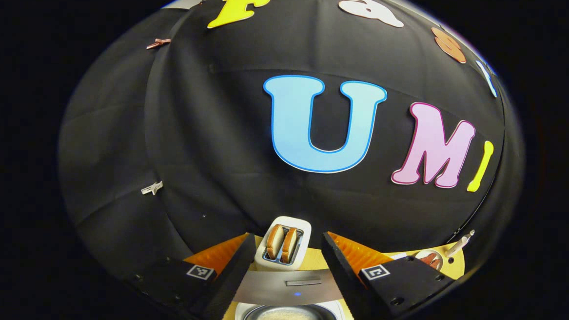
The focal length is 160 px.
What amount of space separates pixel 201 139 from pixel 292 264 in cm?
48.6

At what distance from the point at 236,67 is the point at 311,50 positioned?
21.2cm

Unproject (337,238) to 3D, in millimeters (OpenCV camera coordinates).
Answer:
(51, 85, 126)

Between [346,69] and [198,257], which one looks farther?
[346,69]

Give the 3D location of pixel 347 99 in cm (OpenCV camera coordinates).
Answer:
(15.2, -16.7, 33.1)

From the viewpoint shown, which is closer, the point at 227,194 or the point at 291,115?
the point at 291,115

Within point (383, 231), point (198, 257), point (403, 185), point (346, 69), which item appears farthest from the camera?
point (383, 231)

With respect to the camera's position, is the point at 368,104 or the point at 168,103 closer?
the point at 368,104

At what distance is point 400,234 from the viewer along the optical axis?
395mm

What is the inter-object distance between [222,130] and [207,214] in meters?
0.403

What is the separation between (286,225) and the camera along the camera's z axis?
0.420 m

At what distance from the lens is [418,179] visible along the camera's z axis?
1.083ft

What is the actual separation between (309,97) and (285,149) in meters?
0.163

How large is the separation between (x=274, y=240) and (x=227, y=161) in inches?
11.35

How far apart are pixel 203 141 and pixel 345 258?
489 mm

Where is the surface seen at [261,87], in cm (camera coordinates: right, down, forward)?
(-6.1, -21.7, 36.8)

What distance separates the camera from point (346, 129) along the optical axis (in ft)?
1.164

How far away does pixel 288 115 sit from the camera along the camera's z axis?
37.8 cm

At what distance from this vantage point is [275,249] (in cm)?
33.8

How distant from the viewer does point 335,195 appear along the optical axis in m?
0.418

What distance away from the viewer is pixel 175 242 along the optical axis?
0.519 metres

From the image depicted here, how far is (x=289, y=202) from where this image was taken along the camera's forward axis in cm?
46.9

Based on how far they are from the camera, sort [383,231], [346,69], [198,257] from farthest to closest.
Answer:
[383,231] → [346,69] → [198,257]
